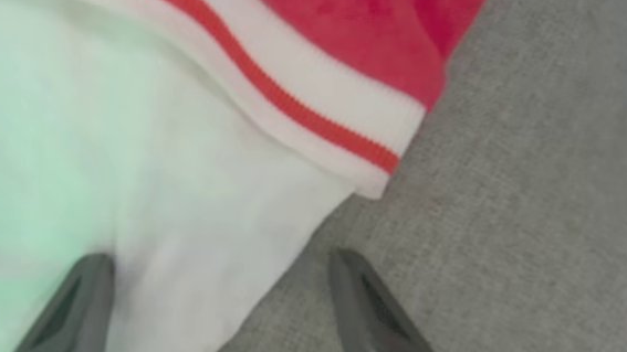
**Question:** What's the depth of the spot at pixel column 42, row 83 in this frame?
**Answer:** 8.7 cm

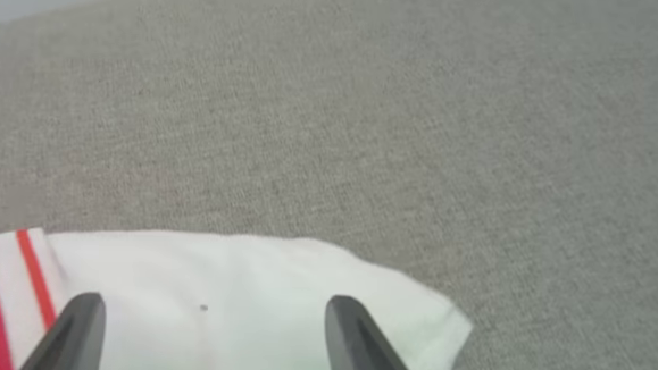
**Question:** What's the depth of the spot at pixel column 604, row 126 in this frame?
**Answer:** 24.4 cm

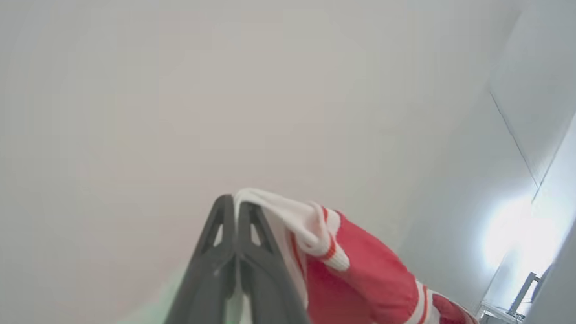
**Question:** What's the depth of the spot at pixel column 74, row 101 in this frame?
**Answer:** 24.8 cm

